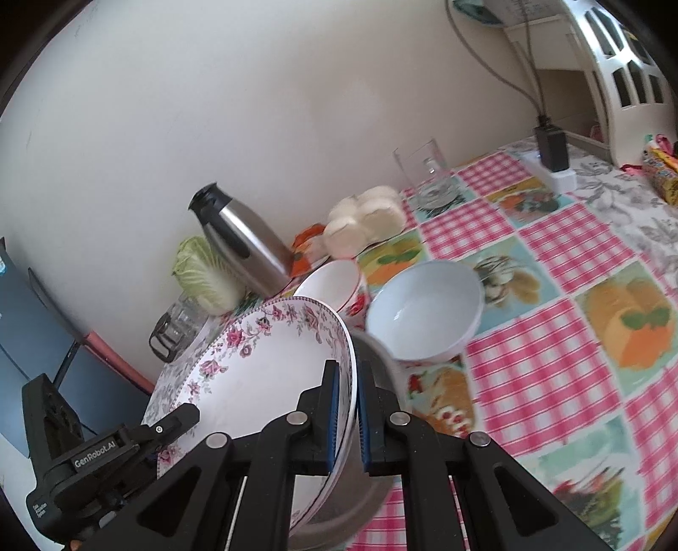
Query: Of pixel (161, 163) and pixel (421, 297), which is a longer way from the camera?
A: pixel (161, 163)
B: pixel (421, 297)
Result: A
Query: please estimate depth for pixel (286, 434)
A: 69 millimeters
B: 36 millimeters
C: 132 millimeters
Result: A
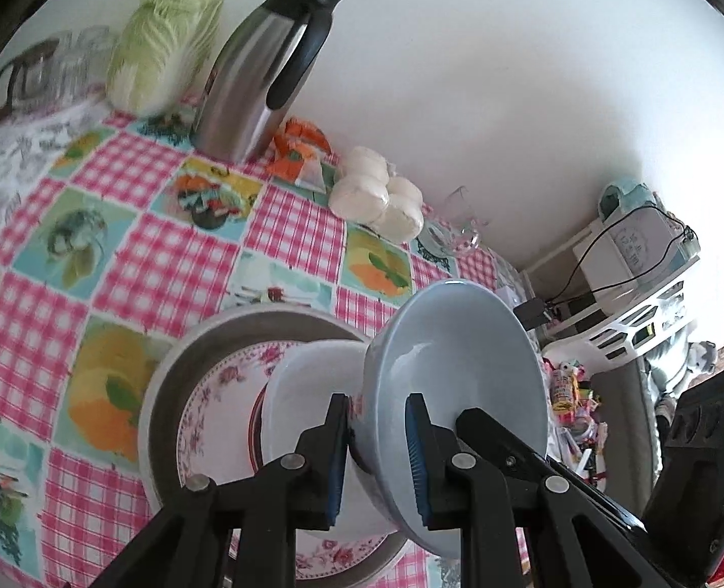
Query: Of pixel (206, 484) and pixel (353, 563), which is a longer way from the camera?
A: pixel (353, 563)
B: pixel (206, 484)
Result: A
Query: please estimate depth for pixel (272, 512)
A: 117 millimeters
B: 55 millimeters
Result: B
